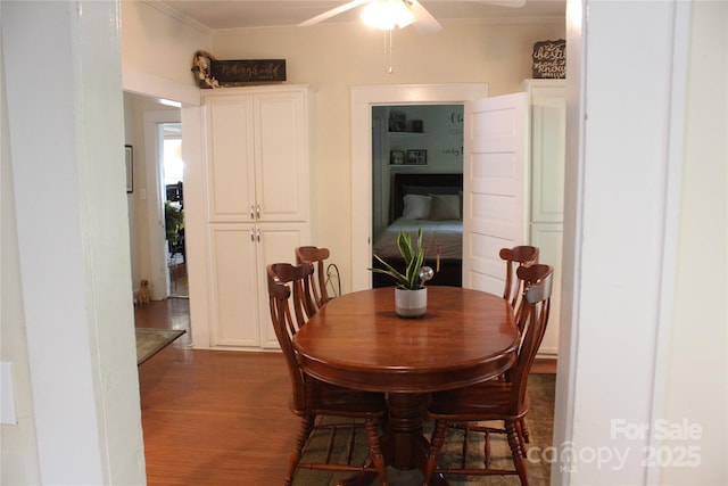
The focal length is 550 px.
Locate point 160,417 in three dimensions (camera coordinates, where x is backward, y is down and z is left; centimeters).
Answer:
(-326, 103, 120)

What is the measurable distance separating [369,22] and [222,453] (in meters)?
2.29

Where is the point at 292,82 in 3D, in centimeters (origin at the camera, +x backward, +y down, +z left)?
(-446, -130, 58)

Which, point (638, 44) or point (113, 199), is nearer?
point (638, 44)

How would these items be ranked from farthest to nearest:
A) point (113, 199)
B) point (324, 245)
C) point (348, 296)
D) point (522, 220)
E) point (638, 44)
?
point (324, 245)
point (522, 220)
point (348, 296)
point (113, 199)
point (638, 44)

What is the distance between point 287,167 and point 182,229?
3765 millimetres

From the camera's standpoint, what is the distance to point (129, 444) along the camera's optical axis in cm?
94

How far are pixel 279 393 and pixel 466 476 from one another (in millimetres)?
1466

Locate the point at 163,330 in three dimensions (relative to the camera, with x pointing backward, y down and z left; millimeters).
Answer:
(-4895, 780, 1788)

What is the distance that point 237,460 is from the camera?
2750mm

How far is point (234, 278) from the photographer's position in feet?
14.5

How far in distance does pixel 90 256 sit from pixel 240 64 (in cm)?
380

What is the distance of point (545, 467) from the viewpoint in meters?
2.60

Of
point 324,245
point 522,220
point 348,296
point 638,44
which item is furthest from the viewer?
point 324,245

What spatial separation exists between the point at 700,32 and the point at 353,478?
2226mm

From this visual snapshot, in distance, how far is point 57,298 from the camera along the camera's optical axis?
0.84m

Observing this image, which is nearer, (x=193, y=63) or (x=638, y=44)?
(x=638, y=44)

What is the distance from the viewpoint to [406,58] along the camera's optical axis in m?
4.30

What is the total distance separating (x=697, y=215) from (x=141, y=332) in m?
4.74

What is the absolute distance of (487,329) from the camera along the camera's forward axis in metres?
2.32

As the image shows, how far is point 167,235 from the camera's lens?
674cm

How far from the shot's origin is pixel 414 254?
2488 mm

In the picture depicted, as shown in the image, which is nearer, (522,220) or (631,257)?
(631,257)
